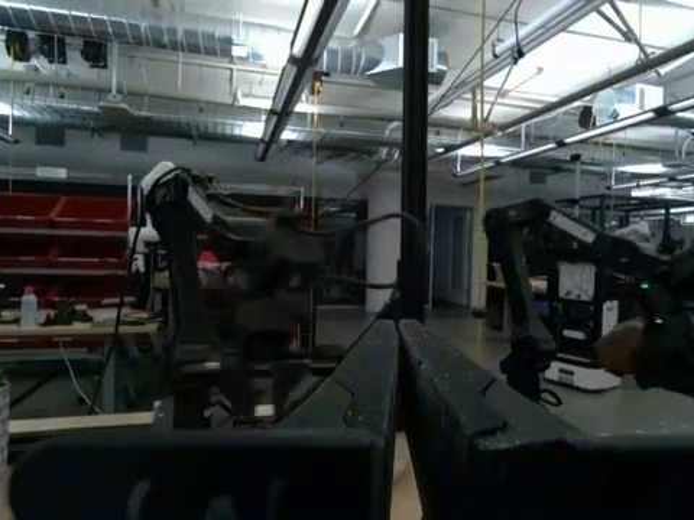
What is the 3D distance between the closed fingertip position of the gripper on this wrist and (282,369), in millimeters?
415

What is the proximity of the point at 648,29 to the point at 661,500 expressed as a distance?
4.280m

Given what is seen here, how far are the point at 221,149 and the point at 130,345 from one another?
2619mm

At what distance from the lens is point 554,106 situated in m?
4.317

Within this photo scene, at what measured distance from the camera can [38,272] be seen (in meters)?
3.486

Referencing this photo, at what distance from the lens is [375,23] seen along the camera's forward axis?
11.774 ft

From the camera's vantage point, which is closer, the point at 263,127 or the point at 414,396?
the point at 414,396

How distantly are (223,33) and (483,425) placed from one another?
3990mm

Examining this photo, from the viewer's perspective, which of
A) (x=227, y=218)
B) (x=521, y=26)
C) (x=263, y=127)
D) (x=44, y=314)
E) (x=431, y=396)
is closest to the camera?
(x=431, y=396)

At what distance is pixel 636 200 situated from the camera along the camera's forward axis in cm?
480.5

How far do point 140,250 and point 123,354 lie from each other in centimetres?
78.1

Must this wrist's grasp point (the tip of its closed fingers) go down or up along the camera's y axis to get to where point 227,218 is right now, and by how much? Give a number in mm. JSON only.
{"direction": "up", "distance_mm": 73}

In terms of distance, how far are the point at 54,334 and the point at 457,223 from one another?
3.786 metres

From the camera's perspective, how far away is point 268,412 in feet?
1.626

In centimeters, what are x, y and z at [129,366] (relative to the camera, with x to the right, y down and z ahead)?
(-136.1, 66.6, 295.4)

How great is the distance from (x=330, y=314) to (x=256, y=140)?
2.000m

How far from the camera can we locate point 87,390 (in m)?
3.183

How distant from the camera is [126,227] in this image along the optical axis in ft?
11.925

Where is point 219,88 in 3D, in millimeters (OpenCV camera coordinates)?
(-1176, -1578, 4351)

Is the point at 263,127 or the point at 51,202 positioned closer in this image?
the point at 51,202

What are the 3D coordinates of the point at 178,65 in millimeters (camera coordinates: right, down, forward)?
(-1503, -1738, 4225)

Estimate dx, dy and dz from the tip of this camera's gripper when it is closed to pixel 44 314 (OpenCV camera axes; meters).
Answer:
(-1.693, 0.281, 2.518)

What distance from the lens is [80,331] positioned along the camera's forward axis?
2449mm

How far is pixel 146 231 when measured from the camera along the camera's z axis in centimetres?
253.0

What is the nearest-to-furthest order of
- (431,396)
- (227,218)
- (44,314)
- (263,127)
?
(431,396), (227,218), (44,314), (263,127)

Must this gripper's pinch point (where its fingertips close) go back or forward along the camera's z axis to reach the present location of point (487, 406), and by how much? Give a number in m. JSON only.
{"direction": "back", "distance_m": 0.044}

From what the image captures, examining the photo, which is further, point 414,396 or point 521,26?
point 521,26
